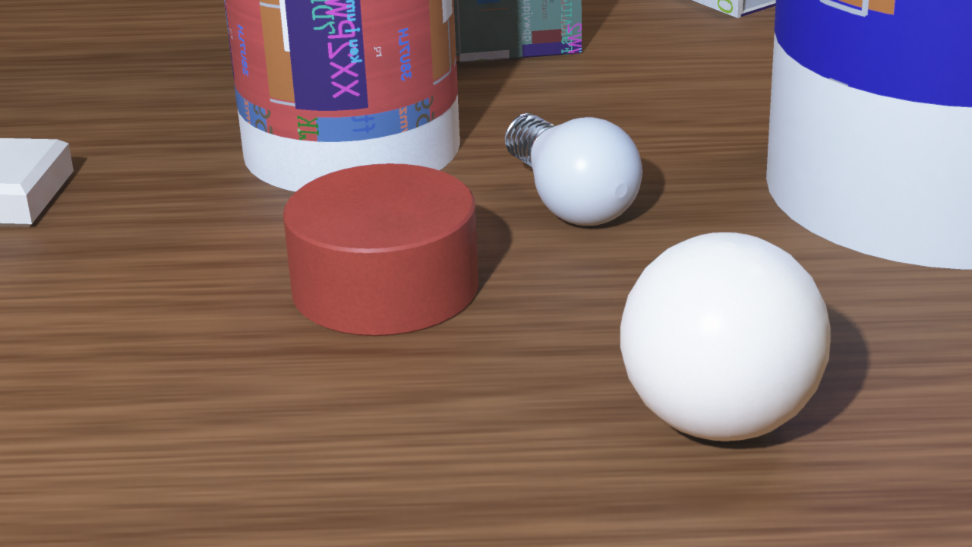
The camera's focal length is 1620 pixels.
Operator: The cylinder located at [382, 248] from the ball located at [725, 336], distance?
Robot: about 3.3 in
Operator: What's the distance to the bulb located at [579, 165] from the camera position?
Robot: about 14.9 in
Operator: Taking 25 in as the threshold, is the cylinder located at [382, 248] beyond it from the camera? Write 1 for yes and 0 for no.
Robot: 0
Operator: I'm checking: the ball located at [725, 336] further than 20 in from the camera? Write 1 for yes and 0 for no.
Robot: 0
